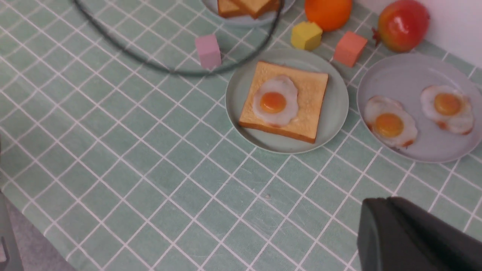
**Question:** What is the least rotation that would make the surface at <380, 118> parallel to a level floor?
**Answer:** 12 deg.

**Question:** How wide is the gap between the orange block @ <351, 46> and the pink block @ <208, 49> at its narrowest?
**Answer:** 0.186 metres.

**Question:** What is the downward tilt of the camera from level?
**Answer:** 64 deg.

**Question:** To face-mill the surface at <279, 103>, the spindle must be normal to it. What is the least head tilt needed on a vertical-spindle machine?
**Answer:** 10 deg.

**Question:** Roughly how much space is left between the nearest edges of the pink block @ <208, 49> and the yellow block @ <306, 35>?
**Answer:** 0.121 metres.

